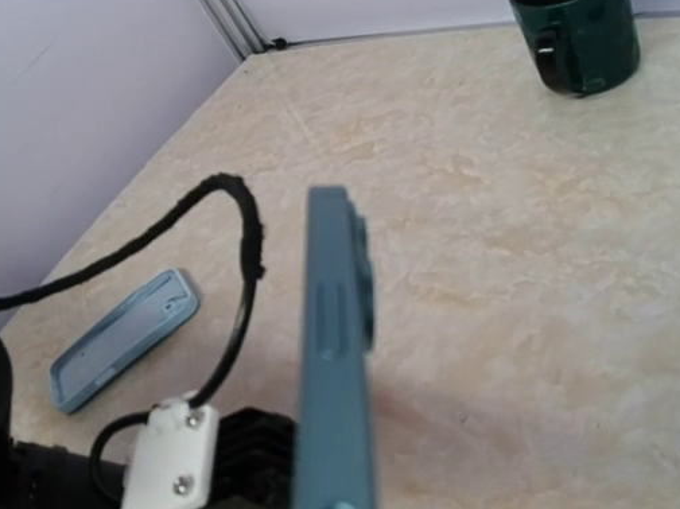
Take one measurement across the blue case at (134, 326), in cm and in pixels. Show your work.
Physical size ≈ 15.7 cm
Edges: (51, 394), (190, 282)
Apparent size = √((190 − 51)² + (394 − 282)²) = 179 px
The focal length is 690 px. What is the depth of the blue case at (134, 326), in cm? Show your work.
Distance from the camera = focal length × physical size / apparent size = 690 × 15.7 / 179 = 60.5 cm
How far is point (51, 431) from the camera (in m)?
0.549
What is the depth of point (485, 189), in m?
0.489
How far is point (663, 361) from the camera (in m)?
0.334
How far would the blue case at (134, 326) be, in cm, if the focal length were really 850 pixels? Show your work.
Distance from the camera = focal length × physical size / apparent size = 850 × 15.7 / 179 = 74.6 cm
